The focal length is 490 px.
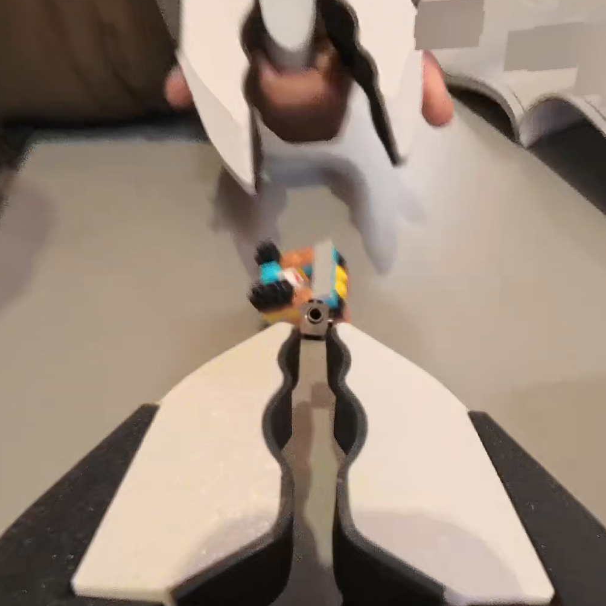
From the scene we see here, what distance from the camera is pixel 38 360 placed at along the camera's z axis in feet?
0.792

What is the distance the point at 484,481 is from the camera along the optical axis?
0.077 meters

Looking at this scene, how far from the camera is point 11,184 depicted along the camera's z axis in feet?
1.226

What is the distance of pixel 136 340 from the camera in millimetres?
240

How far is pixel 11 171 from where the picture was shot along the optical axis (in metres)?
0.389

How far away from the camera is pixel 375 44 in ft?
0.604

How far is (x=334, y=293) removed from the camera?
0.204 meters

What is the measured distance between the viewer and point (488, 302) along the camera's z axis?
219mm

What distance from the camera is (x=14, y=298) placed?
0.275 metres
